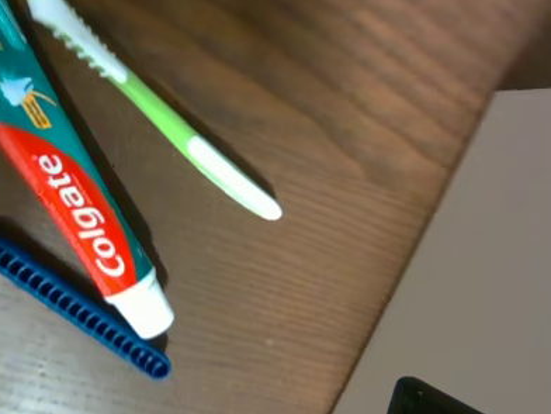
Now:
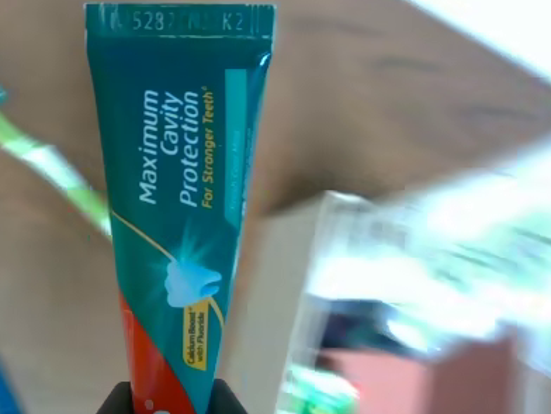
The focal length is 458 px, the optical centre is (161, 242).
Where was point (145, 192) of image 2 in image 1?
moved
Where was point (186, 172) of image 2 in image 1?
moved
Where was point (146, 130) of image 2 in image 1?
moved
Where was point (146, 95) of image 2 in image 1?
moved
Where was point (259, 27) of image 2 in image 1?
moved
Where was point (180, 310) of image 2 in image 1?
moved
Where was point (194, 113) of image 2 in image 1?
moved
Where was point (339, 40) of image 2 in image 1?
out of view
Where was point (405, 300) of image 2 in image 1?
out of view
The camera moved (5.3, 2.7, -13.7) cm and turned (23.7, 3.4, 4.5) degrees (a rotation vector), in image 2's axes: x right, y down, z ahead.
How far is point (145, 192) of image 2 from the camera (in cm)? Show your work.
In image 1: it moved, so can't triangulate
Depth by eye ≈ 6.6 cm
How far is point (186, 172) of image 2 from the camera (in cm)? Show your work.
In image 1: it moved, so can't triangulate
Depth by eye ≈ 6.5 cm
